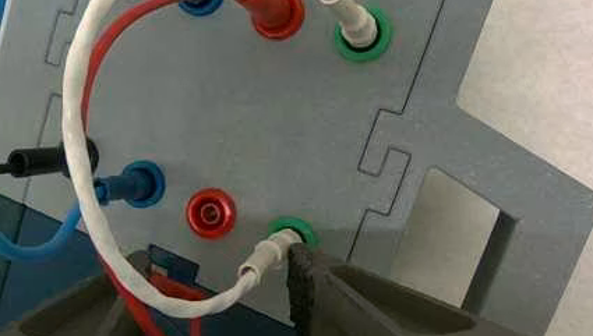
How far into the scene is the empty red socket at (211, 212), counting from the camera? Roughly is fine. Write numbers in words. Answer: sixteen centimetres
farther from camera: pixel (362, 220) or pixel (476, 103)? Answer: pixel (476, 103)
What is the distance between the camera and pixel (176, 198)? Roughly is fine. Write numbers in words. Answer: seventeen centimetres
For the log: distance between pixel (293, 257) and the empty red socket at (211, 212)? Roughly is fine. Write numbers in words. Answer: four centimetres
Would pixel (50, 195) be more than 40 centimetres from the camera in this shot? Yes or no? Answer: no
